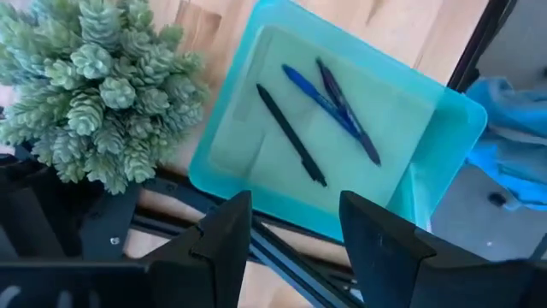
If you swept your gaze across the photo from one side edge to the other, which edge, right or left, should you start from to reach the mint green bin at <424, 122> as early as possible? right
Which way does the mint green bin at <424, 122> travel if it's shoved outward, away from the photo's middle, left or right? right
